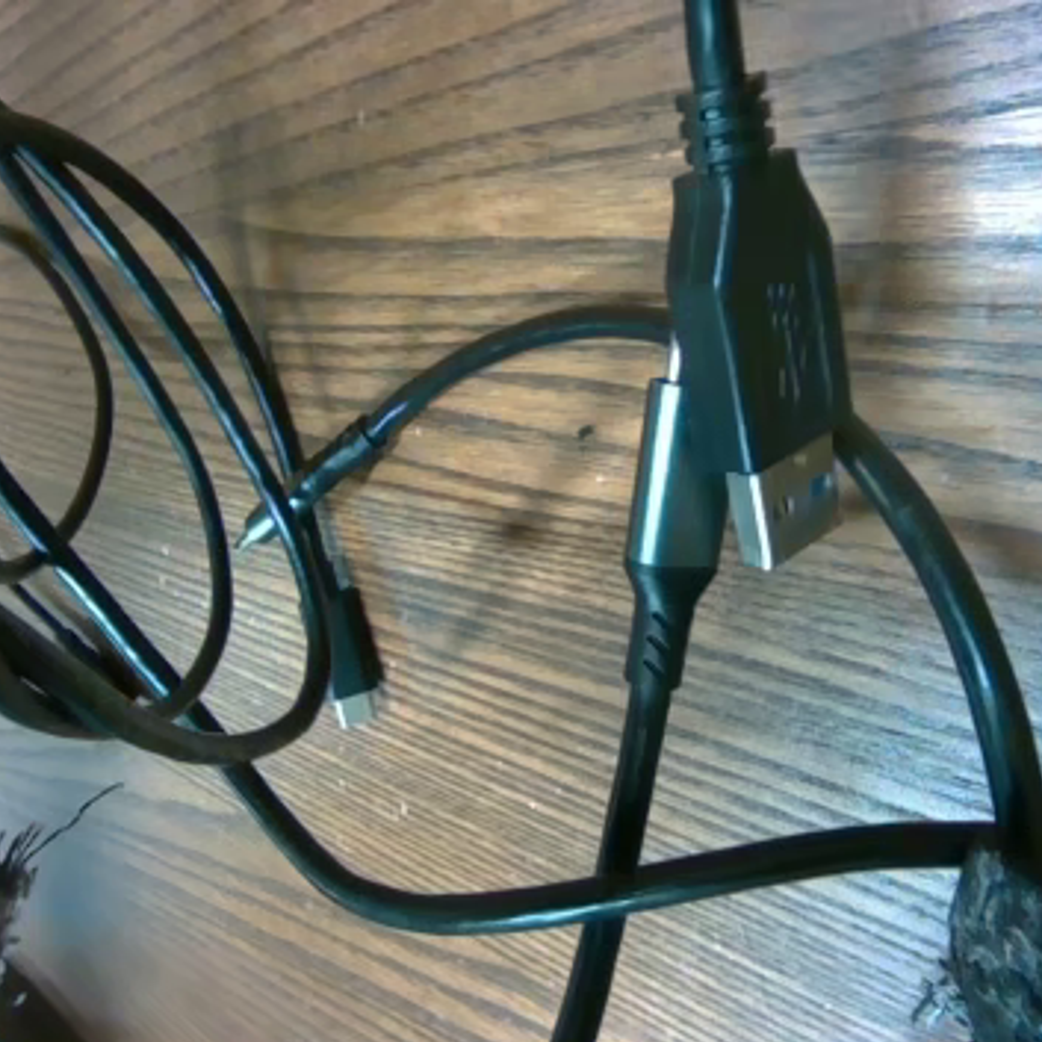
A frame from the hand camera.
1. What's the minimum gripper opening that fits around the plug at (754,299), in inches?
0.7 inches
2. What's the end-to-end length of the plug at (754,299), in inches?
1.7 inches
3. Tell me the distance between the camera and the plug at (754,299). Measure in inches.
3.5 inches
